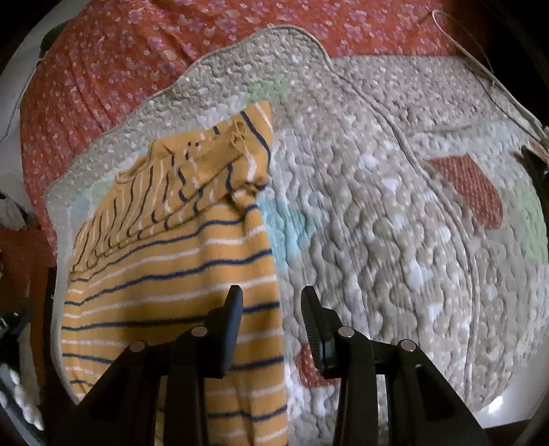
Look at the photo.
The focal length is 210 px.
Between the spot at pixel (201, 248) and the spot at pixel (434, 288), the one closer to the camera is the spot at pixel (434, 288).
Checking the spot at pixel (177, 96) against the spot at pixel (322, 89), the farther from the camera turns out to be the spot at pixel (177, 96).
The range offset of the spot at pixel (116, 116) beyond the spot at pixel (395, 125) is 14.1 cm.
